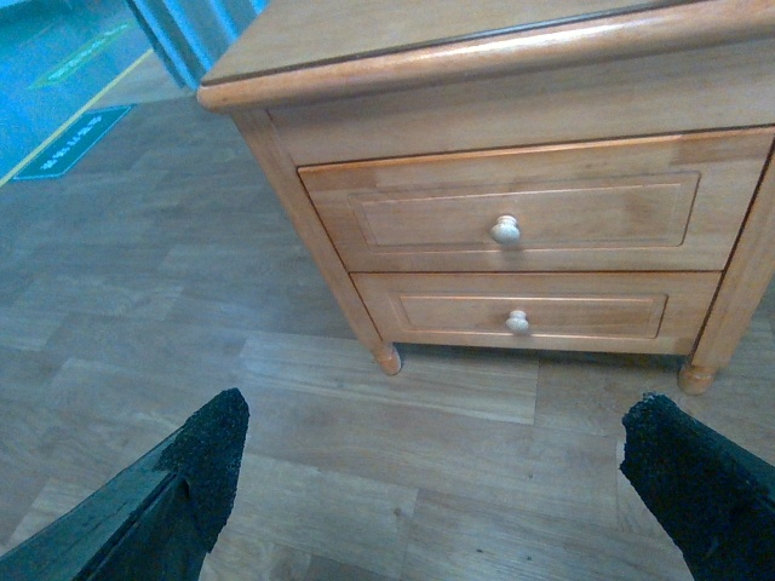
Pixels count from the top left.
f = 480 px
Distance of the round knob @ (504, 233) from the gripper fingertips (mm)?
Something like 350 millimetres.
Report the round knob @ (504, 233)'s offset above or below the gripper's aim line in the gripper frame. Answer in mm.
Move the gripper 95 millimetres down.
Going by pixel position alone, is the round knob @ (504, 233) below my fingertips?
No.
